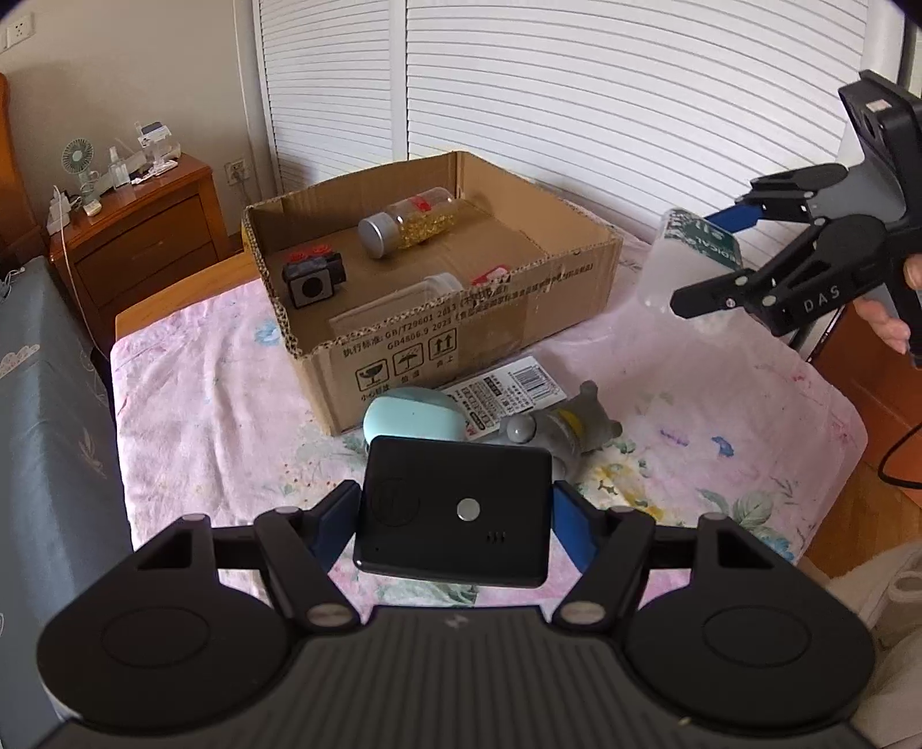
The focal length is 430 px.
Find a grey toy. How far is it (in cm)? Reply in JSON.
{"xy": [571, 427], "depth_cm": 24.1}
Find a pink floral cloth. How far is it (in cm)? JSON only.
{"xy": [735, 427], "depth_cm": 28.2}
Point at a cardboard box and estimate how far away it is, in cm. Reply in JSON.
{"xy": [562, 258], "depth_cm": 27.5}
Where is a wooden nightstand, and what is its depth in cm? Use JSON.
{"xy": [155, 232], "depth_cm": 83.3}
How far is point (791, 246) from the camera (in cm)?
16.1
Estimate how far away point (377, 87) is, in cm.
77.1
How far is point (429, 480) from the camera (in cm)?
13.3
